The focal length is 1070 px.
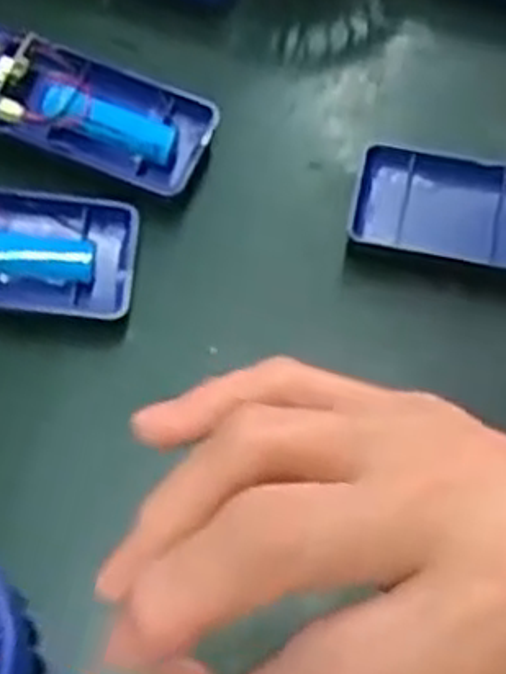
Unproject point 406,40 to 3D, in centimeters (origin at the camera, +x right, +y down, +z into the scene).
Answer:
(6.2, -11.8, 43.3)

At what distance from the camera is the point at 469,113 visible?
0.42 metres

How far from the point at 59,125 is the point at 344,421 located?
21.6cm

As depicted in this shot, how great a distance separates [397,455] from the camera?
0.20m

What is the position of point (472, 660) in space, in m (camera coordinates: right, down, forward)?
(0.039, 0.057, 0.185)

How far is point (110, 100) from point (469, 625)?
263 millimetres

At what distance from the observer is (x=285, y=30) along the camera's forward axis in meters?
0.45

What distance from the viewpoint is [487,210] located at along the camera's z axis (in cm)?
38.1

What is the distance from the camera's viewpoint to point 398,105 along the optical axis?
0.42 m

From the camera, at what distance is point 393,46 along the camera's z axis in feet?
1.41

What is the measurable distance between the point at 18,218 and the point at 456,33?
0.649 ft

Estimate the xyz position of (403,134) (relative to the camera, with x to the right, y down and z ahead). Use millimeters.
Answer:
(56, -75, 400)

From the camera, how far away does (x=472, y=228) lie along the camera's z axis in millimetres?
381

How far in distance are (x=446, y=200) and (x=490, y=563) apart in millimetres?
223

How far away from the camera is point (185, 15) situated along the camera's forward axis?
0.44 metres

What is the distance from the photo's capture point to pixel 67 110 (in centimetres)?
38.5
